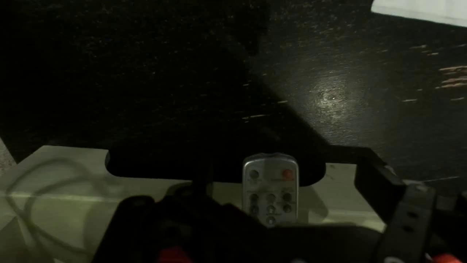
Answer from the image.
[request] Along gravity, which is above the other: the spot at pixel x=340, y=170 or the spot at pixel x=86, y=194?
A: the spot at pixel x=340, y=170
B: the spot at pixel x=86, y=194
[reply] B
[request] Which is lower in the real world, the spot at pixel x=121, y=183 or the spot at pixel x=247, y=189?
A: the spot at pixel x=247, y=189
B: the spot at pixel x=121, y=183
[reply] B
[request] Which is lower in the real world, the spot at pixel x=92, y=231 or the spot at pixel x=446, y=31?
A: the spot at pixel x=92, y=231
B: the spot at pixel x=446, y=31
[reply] B
